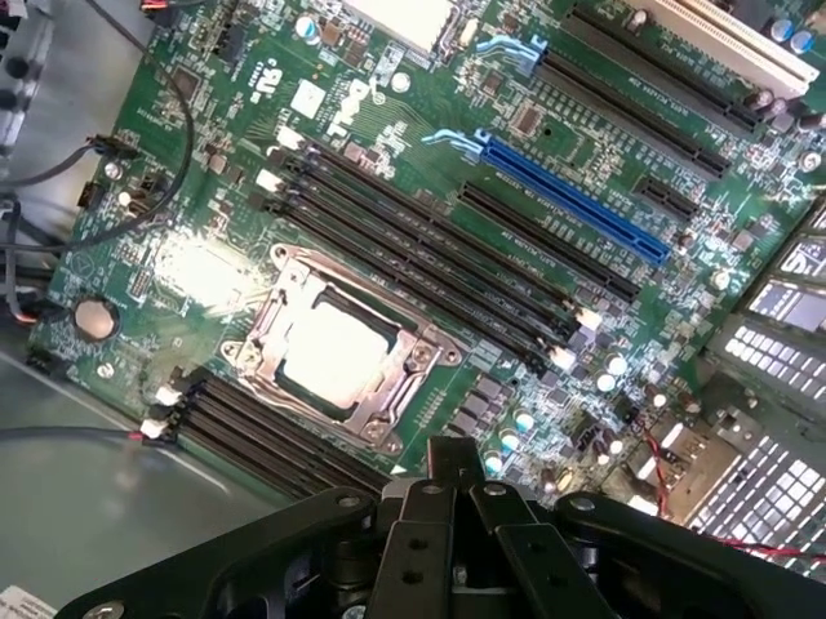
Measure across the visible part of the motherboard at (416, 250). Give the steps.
Actual size ≈ 32.7 cm
Edge pixels: (80, 250), (777, 250)
Size in pixels = 777 - 80 = 697 px
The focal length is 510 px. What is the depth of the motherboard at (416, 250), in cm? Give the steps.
Distance = focal length · actual size / size in pixels = 510 · 32.7 / 697 = 23.9 cm
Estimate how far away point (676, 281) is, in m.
0.227
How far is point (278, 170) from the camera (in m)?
0.218
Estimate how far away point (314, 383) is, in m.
0.246
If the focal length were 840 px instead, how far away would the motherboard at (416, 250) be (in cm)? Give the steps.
Distance = focal length · actual size / size in pixels = 840 · 32.7 / 697 = 39.4 cm
